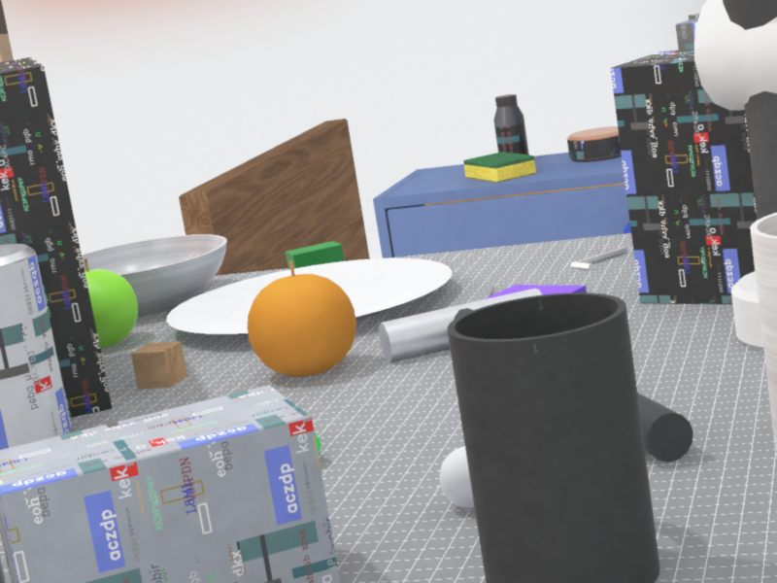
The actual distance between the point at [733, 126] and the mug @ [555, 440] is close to 0.475 m.
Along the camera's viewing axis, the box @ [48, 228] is 1.055 m out.
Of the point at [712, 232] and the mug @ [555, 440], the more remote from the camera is the point at [712, 232].
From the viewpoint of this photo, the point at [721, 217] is 1.085 m away.
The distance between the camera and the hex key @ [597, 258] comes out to 1.287 m.
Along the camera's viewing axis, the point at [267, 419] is 0.714 m out.
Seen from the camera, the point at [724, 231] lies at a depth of 1.086 m.
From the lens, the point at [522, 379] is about 0.642 m away.
